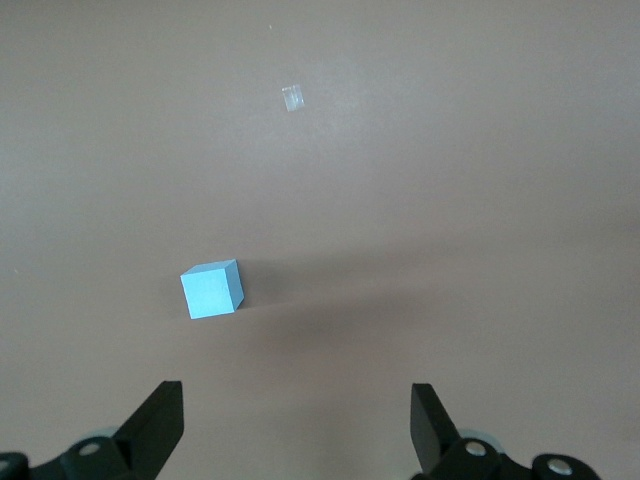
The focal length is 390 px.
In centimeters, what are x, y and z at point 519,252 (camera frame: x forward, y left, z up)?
(54.7, -27.9, -1.2)

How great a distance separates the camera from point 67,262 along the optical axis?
1.849ft

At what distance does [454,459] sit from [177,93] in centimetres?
53.5

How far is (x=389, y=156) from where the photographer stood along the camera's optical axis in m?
0.523

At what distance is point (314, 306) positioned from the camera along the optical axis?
570 mm

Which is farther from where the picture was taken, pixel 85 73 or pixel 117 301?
pixel 117 301

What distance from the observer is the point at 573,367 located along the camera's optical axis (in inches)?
22.85

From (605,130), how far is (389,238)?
1.044ft

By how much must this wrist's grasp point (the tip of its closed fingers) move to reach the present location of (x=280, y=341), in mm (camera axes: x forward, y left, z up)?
(418, 54, -84)

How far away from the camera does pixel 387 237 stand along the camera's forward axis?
0.547 meters

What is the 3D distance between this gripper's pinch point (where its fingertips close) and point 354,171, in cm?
40.2

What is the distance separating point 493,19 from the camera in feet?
1.594

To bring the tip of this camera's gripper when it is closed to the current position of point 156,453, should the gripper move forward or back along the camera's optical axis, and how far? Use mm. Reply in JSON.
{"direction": "back", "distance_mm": 37}

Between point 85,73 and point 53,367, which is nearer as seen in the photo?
point 85,73

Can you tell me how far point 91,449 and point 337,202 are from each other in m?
0.457

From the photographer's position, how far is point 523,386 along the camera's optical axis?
0.588m

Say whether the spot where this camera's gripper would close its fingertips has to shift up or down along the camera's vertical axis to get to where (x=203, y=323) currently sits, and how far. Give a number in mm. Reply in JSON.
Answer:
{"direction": "down", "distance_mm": 56}

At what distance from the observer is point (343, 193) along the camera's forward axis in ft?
1.756

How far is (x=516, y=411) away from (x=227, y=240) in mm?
513

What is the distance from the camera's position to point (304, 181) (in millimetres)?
533

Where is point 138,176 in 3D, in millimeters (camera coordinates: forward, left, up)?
(536, 257, 94)

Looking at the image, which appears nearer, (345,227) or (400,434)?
(345,227)

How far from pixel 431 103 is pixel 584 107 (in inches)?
7.92

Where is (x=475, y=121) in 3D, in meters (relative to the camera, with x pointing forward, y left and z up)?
(0.512, -0.202, 0.163)

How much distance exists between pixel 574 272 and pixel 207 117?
1.830 feet
